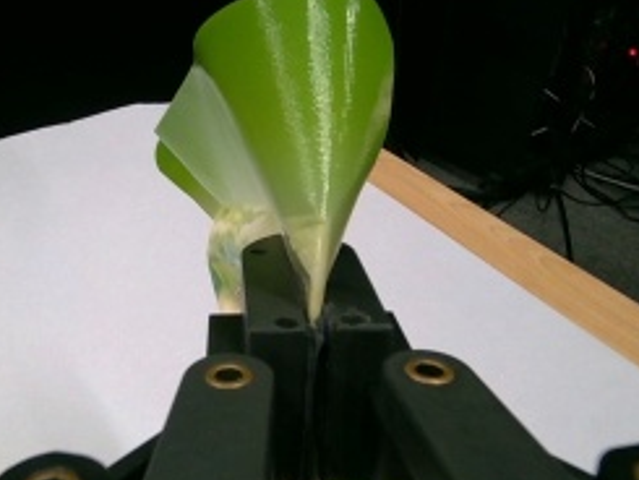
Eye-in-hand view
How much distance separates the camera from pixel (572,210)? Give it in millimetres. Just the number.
1761
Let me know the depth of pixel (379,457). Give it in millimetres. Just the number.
76
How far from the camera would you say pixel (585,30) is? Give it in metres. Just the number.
1.737
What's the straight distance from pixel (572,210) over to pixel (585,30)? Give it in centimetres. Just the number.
51.8
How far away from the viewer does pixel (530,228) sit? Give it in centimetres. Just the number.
166.8
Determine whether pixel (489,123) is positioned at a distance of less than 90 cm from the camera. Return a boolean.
False
